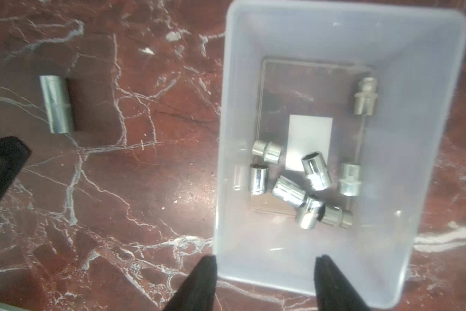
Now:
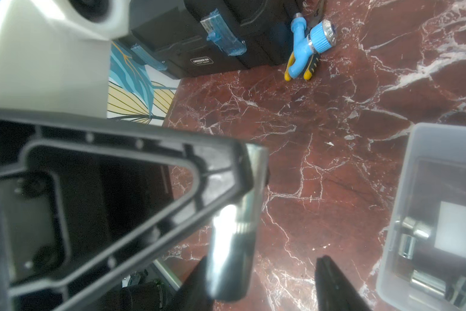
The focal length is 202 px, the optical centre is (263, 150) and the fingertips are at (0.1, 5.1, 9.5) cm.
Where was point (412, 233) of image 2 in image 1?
[263, 161]
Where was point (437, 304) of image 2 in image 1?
[287, 234]
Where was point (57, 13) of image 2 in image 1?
out of view
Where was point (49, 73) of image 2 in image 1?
out of view
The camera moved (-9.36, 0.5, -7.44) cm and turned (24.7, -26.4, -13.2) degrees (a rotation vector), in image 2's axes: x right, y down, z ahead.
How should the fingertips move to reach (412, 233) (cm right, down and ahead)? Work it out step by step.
In image 1: (263, 161)
Lens distortion: small
Without the rotation = (263, 161) rotated by (-24.7, 26.4, 13.2) degrees = (356, 278)
Shift in x = 356 - 412 = -56 px
Pixels from centre = 356 - 263 = 93 px
Depth = (focal length × move right - pixels from centre × move ahead) / shift = (202 × (-9.36) - 93 × (-7.44)) / (-56) = (-1890.72 - (-691.92)) / (-56) = -1198.8 / (-56) = 21.4 cm
Right of the camera ≈ 15.8 cm
Down from the camera ≈ 8.3 cm
Offset = (right, down, depth) - fingertips = (15.8, 8.3, 21.4) - (0.1, 5.1, 9.5) = (15.7, 3.2, 11.9) cm
Between the fingers? no
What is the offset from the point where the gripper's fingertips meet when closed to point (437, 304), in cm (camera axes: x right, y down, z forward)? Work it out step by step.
In image 1: (287, 234)
Lens distortion: small
Without the rotation = (287, 234) rotated by (-24.7, 26.4, 13.2) degrees = (381, 427)
Shift in y = 427 - 304 = 123 px
Pixels from centre = 427 - 150 = 277 px
Depth = (focal length × move down - pixels from centre × move ahead) / shift = (202 × 0.5 - 277 × (-7.44)) / 123 = (101 - (-2060.88)) / 123 = 2161.88 / 123 = 17.6 cm
Right of the camera ≈ 15.2 cm
Down from the camera ≈ 12.5 cm
Offset = (right, down, depth) - fingertips = (15.2, 12.5, 17.6) - (0.1, 5.1, 9.5) = (15.1, 7.4, 8.1) cm
Between the fingers? no
